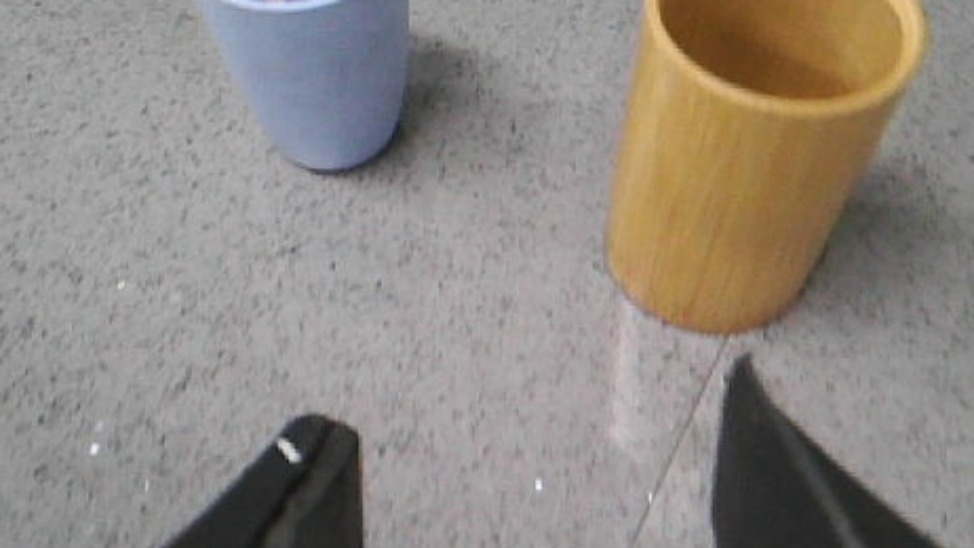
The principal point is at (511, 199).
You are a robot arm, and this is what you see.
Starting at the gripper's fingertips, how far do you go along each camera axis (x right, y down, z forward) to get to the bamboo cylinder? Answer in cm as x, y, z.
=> 8.9, -8.7, 23.5
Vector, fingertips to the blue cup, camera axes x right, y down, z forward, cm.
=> -7.1, -8.0, 24.4
